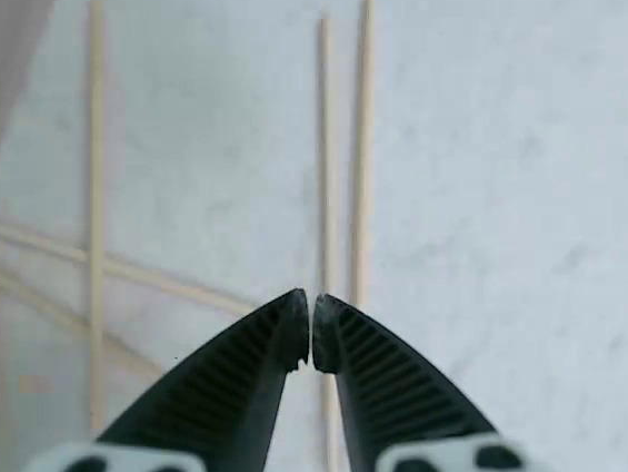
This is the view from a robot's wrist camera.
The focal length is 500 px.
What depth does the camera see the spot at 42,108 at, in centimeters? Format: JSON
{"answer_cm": 19.7}
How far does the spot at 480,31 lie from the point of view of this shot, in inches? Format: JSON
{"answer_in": 7.5}
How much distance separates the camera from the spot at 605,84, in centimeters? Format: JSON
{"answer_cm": 19.4}
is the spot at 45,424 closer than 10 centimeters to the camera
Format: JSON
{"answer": false}
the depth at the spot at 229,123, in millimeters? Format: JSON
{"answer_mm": 198}
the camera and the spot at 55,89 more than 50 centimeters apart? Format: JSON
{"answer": false}
